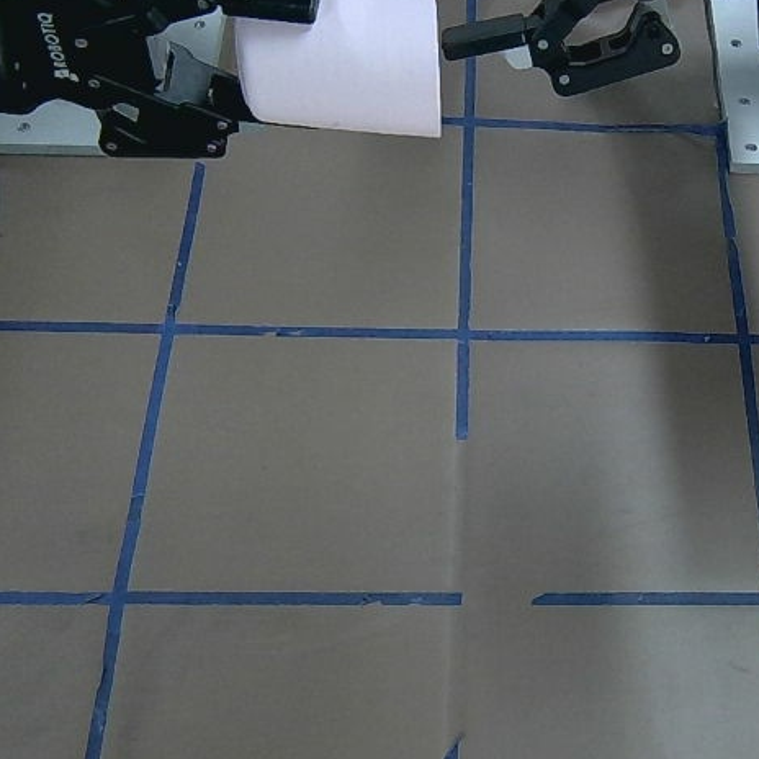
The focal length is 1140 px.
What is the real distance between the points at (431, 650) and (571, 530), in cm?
14.3
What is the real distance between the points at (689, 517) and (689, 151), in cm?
38.5
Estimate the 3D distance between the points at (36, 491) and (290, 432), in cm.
19.6
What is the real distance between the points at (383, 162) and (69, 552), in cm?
44.5
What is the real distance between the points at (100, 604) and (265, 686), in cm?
14.0
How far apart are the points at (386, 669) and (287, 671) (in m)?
0.072
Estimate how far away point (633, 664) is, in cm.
83.4
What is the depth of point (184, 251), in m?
0.998
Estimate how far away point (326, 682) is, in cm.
81.7
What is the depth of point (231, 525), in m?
0.873
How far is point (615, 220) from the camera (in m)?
1.039
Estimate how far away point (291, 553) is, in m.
0.868
